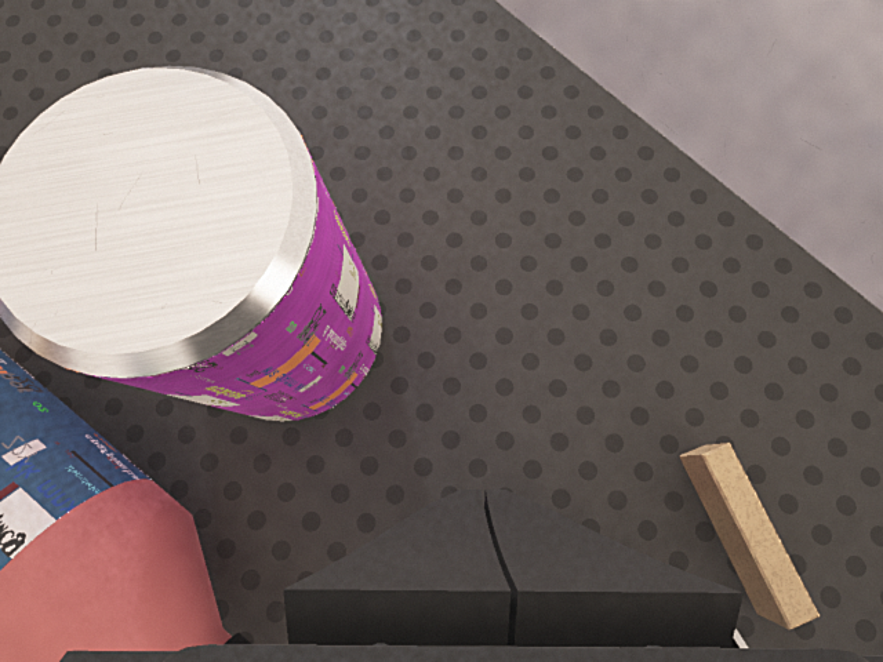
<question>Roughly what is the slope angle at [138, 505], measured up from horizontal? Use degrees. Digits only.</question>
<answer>69</answer>
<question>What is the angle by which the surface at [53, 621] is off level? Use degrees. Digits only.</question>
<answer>28</answer>
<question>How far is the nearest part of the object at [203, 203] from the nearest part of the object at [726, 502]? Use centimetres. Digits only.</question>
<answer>12</answer>
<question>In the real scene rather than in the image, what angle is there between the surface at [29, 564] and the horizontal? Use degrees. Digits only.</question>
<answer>15</answer>
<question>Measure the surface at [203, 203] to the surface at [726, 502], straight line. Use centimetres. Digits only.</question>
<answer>18</answer>
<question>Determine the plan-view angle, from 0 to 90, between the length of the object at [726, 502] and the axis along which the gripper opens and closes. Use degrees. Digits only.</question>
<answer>68</answer>
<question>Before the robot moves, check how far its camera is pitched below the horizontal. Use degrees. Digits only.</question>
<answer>76</answer>
